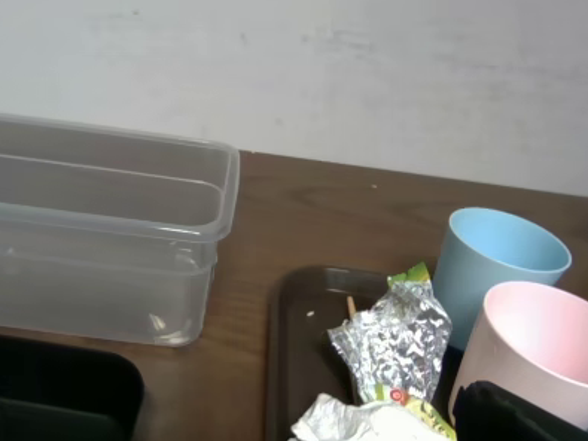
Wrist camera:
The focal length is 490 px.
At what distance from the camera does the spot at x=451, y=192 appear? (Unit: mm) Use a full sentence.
The spot at x=451, y=192 has a depth from the camera of 605 millimetres.
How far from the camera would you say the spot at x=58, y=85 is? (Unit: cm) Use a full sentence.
Measured from the camera, the spot at x=58, y=85 is 55.4 centimetres away.
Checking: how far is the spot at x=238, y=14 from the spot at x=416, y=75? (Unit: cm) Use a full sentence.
The straight-line distance between the spot at x=238, y=14 and the spot at x=416, y=75 is 21.1 centimetres.
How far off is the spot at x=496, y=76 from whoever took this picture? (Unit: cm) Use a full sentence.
The camera is separated from the spot at x=496, y=76 by 58.5 centimetres.
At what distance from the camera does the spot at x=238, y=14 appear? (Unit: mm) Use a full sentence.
The distance from the camera to the spot at x=238, y=14 is 532 millimetres.
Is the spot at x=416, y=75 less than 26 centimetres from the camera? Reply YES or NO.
NO
